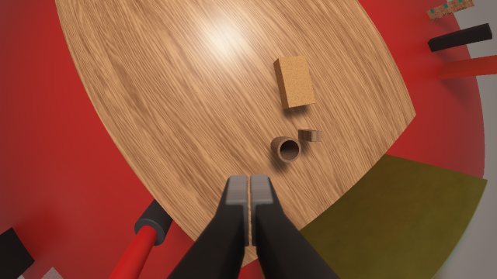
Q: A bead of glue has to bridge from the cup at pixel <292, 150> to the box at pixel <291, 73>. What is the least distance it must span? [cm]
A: approximately 6.3 centimeters
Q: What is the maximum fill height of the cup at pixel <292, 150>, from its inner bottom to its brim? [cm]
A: approximately 7.4 centimeters
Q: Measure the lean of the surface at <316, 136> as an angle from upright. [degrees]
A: approximately 89°
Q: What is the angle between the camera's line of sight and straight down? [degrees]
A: approximately 10°
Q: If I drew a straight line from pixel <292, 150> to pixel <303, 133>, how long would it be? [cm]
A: approximately 5.0 centimeters
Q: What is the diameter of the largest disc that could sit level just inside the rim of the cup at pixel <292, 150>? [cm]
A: approximately 4.2 centimeters
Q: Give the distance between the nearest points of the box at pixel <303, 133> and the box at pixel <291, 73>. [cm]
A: approximately 5.7 centimeters
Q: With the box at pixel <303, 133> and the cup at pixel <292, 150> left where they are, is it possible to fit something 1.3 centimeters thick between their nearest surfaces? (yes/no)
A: yes
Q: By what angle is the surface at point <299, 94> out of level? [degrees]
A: approximately 0°
